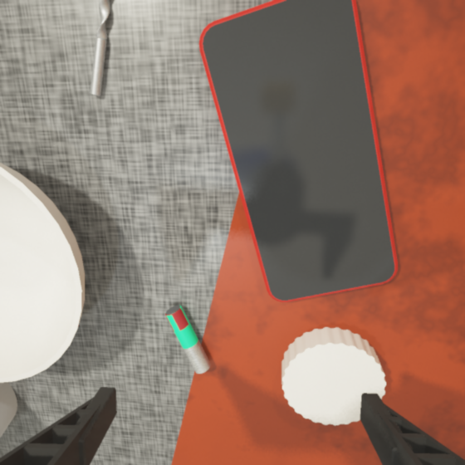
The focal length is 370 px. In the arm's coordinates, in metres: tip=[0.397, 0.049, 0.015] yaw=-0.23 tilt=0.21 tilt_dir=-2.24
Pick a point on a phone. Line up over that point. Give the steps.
Phone: pixel (303, 144)
Spot straight below the gripper: (250, 306)
Offset right in the picture ≈ 0.024 m
Offset up in the picture ≈ 0.095 m
Picture right, in the arm's axes = (cos(yaw), sin(yaw)) = (cos(-0.23), sin(-0.23)) = (0.974, -0.228)
Picture up, in the arm's axes = (-sin(yaw), cos(yaw)) = (0.228, 0.974)
Move = offset right × picture right + offset up × picture up = 0.024 × (0.974, -0.228) + 0.095 × (0.228, 0.974) = (0.045, 0.087) m
New position = tip + move = (0.397, 0.049) + (0.045, 0.087) = (0.442, 0.136) m
Distance to move = √(0.045² + 0.087²) = 0.098 m
Lined up already (within 0.02 m)? 0.098 ≥ 0.02, so no
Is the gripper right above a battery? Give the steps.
Battery: pixel (188, 339)
Spot straight below the gripper: (250, 306)
Offset right in the picture ≈ -0.036 m
Offset up in the picture ≈ -0.019 m
Picture right, in the arm's axes = (cos(yaw), sin(yaw)) = (cos(-0.23), sin(-0.23)) = (0.974, -0.228)
Picture up, in the arm's axes = (-sin(yaw), cos(yaw)) = (0.228, 0.974)
Move = offset right × picture right + offset up × picture up = -0.036 × (0.974, -0.228) + (-0.019) × (0.228, 0.974) = (-0.039, -0.010) m
New position = tip + move = (0.397, 0.049) + (-0.039, -0.010) = (0.358, 0.039) m
Distance to move = √((-0.039)² + (-0.010)²) = 0.040 m
Lined up (within 0.02 m)? 0.040 ≥ 0.02, so no
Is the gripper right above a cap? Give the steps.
Cap: pixel (330, 375)
Spot straight below the gripper: (250, 306)
Offset right in the picture ≈ 0.048 m
Offset up in the picture ≈ -0.032 m
Picture right, in the arm's axes = (cos(yaw), sin(yaw)) = (cos(-0.23), sin(-0.23)) = (0.974, -0.228)
Picture up, in the arm's axes = (-sin(yaw), cos(yaw)) = (0.228, 0.974)
Move = offset right × picture right + offset up × picture up = 0.048 × (0.974, -0.228) + (-0.032) × (0.228, 0.974) = (0.039, -0.042) m
New position = tip + move = (0.397, 0.049) + (0.039, -0.042) = (0.436, 0.007) m
Distance to move = √(0.039² + (-0.042)²) = 0.057 m
Lined up (within 0.02 m)? 0.057 ≥ 0.02, so no
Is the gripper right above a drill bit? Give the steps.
Drill bit: pixel (100, 49)
Spot straight below the gripper: (250, 306)
Offset right in the picture ≈ -0.075 m
Offset up in the picture ≈ 0.137 m
Picture right, in the arm's axes = (cos(yaw), sin(yaw)) = (cos(-0.23), sin(-0.23)) = (0.974, -0.228)
Picture up, in the arm's axes = (-sin(yaw), cos(yaw)) = (0.228, 0.974)
Move = offset right × picture right + offset up × picture up = -0.075 × (0.974, -0.228) + 0.137 × (0.228, 0.974) = (-0.042, 0.151) m
New position = tip + move = (0.397, 0.049) + (-0.042, 0.151) = (0.355, 0.200) m
Distance to move = √((-0.042)² + 0.151²) = 0.157 m
Lined up (within 0.02 m)? 0.157 ≥ 0.02, so no
